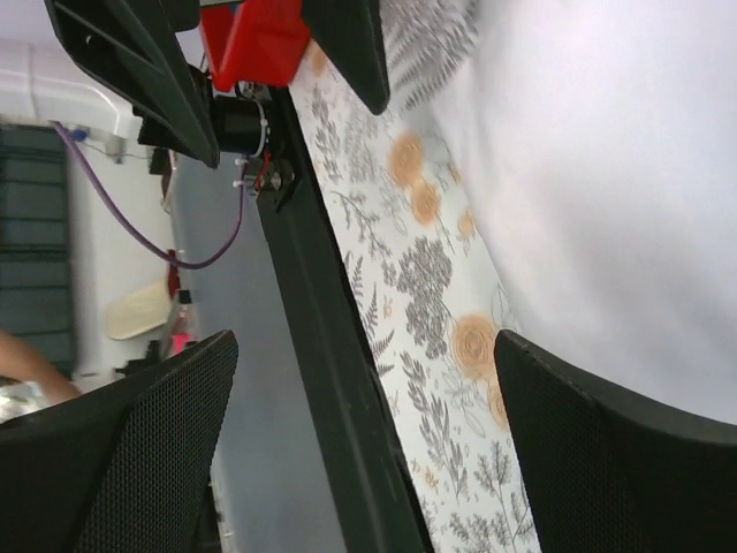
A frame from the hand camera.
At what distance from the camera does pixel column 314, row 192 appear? 18.0 inches
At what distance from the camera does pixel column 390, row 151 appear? 13.8 inches
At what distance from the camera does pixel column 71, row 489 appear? 2.6 inches
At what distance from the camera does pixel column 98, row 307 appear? 88.9 inches
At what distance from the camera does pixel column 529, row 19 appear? 9.0 inches
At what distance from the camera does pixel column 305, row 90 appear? 18.1 inches
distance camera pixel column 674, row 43 6.8 inches
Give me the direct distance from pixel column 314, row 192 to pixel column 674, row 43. 13.1 inches
